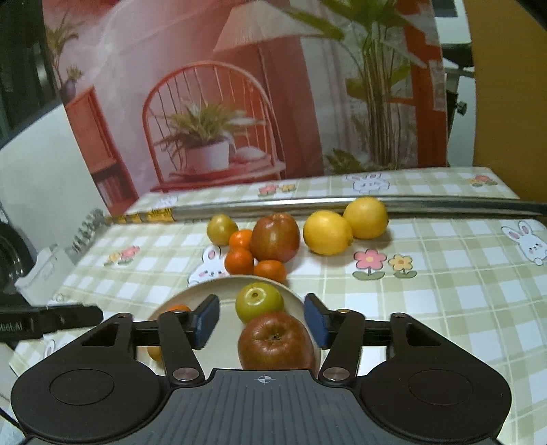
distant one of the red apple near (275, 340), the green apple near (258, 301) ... the green apple
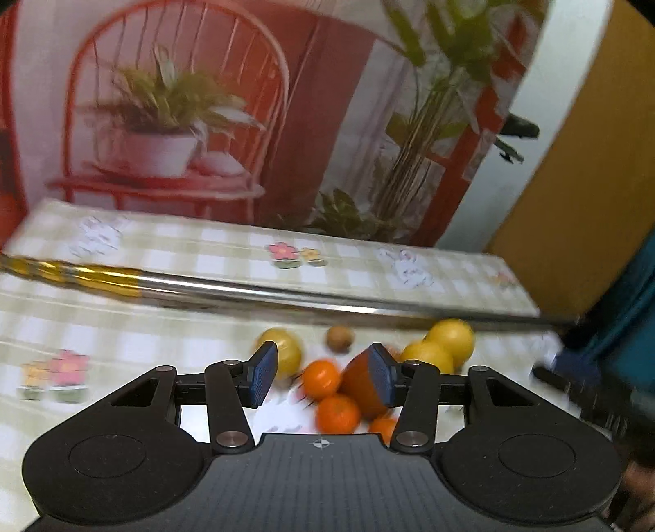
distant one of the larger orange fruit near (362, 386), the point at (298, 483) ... the larger orange fruit near (362, 386)
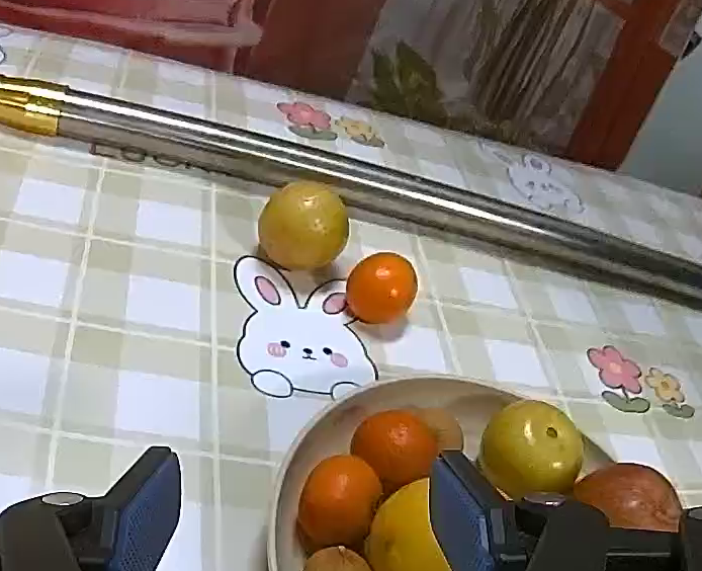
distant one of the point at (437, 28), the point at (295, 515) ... the point at (437, 28)
